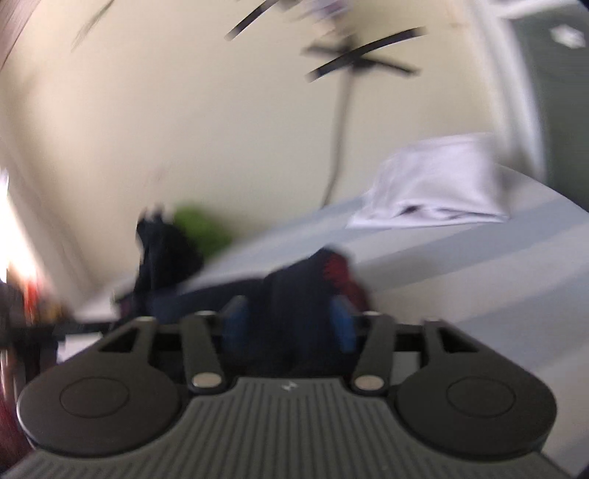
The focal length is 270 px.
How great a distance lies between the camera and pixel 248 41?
0.380m

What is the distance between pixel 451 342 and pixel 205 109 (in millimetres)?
496

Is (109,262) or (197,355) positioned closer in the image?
(197,355)

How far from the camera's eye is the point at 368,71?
1.198 ft

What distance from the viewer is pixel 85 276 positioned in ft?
2.473

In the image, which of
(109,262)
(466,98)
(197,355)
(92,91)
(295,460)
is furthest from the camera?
(109,262)

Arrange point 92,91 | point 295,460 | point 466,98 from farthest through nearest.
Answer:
point 92,91 → point 466,98 → point 295,460

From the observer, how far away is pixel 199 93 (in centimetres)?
43.5

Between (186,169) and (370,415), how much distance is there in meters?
0.539

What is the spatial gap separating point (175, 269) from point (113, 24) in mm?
559

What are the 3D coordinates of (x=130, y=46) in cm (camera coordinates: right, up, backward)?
(-31.8, 37.7, -40.3)

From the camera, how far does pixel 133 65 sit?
422 millimetres

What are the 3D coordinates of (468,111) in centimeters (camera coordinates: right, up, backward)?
(30.4, 19.3, -34.3)

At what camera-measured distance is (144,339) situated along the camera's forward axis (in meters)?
0.067

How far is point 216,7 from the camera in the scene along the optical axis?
354mm

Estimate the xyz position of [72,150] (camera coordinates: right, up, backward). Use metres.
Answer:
(-0.589, 0.219, -0.565)

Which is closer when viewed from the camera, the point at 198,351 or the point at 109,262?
the point at 198,351

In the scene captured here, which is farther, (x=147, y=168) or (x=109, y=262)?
(x=109, y=262)

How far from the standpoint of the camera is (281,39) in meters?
0.370

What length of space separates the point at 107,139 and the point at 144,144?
0.412ft

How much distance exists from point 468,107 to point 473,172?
0.592 feet

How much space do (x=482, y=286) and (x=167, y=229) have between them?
1.690ft

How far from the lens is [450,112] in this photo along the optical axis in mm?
355
